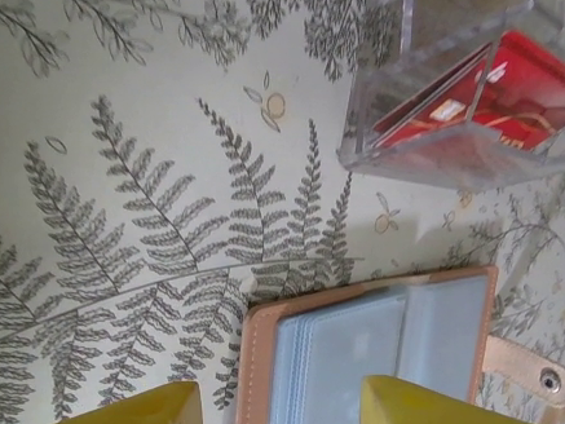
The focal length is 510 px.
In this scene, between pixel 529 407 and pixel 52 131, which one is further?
pixel 529 407

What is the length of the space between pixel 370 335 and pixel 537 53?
0.112 meters

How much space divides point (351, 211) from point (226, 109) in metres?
0.068

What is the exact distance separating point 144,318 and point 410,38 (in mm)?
124

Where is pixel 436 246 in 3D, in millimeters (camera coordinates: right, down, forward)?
(72, 16, 236)

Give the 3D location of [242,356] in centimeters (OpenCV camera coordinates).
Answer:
(-1.3, 4.7, 16.2)

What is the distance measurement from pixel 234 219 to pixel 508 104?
0.347 ft

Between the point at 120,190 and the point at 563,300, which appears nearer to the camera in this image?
the point at 120,190

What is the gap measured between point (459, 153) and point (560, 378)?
135mm

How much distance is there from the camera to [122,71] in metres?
0.125

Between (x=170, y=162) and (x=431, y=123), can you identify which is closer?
(x=170, y=162)

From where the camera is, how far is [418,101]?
0.168 metres

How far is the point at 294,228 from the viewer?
0.173m

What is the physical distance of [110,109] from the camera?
12.5 centimetres

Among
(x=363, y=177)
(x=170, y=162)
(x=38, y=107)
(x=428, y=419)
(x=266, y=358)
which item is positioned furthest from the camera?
(x=363, y=177)

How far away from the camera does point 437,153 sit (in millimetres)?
187

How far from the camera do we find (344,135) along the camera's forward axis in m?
0.181

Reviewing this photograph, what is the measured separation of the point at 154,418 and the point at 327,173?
0.119 metres

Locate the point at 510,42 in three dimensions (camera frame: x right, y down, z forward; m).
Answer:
(0.066, -0.050, 0.148)

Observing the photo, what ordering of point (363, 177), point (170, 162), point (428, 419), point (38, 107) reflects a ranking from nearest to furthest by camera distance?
point (428, 419)
point (38, 107)
point (170, 162)
point (363, 177)

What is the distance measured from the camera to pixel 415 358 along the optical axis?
22.1 cm

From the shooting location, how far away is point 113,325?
13.5cm

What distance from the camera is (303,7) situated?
0.522 feet
